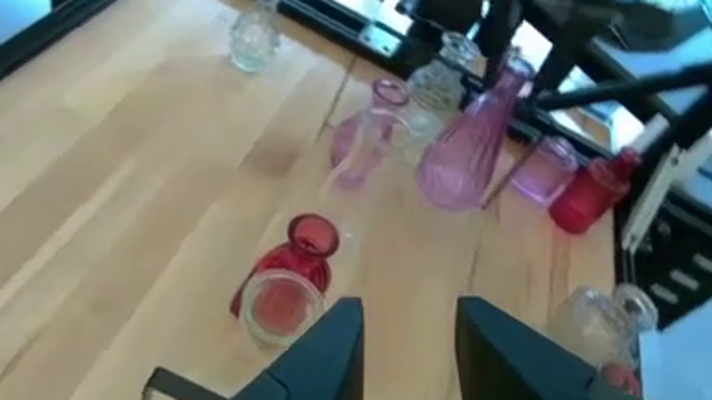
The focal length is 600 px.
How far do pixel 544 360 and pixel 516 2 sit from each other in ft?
1.422

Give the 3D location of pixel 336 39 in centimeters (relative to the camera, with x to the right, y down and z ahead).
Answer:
(-2.8, -22.8, 85.1)

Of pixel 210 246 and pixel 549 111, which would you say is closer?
pixel 210 246

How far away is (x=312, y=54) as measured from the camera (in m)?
0.816

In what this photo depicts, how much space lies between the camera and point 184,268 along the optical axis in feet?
1.733

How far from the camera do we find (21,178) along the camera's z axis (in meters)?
0.523

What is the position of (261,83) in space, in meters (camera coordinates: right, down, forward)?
(-0.116, -0.143, 0.735)

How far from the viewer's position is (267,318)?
0.390 metres

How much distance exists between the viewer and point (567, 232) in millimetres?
777

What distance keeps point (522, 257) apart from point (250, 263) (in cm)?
33.4

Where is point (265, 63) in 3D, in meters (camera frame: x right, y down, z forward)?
(-0.115, -0.173, 0.755)

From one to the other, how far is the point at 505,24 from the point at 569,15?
5.6cm

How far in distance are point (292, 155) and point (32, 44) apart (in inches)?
11.57

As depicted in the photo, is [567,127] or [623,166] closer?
[623,166]

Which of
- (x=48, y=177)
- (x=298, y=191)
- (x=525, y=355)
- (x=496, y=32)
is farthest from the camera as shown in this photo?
(x=298, y=191)

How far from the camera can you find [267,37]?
0.733 metres

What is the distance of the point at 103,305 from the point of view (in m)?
0.477

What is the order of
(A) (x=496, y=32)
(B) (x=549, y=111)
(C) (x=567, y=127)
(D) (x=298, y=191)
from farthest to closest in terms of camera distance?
1. (C) (x=567, y=127)
2. (B) (x=549, y=111)
3. (D) (x=298, y=191)
4. (A) (x=496, y=32)

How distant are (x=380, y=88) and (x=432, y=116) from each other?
23.3cm

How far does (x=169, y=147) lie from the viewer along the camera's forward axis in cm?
61.3

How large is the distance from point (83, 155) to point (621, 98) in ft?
2.151

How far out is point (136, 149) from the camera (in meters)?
0.595

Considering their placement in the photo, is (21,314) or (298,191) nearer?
(21,314)
